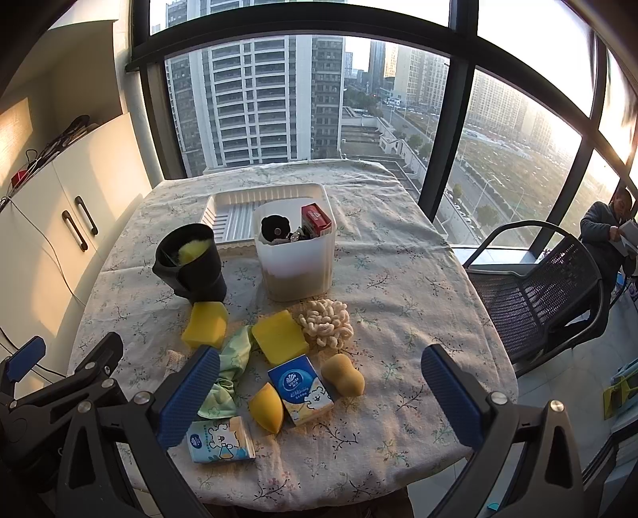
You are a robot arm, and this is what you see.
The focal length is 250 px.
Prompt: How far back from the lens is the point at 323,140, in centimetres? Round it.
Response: roughly 91 cm

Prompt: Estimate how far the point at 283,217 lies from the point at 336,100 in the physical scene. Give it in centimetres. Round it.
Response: roughly 74 cm

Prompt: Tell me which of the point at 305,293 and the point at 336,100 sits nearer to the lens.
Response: the point at 305,293

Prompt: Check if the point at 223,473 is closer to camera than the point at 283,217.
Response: yes

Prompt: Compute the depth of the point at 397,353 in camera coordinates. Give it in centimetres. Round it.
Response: roughly 32 cm

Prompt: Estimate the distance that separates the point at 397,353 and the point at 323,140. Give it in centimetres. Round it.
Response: roughly 90 cm

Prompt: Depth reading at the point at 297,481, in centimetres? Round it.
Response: roughly 21 cm

